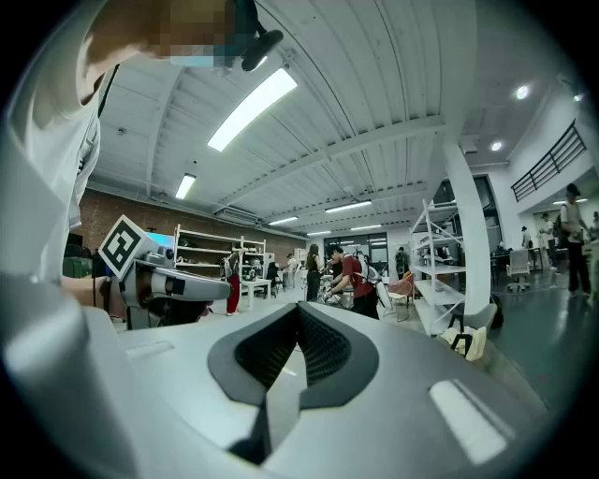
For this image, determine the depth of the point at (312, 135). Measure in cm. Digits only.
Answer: 170.3
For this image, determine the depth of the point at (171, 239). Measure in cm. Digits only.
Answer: 293.0
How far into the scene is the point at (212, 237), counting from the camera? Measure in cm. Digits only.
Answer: 366.4
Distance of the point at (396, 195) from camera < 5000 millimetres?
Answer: Yes
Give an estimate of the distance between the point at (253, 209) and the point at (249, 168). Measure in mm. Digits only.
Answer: 1992
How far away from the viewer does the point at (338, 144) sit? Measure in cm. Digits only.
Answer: 172.8
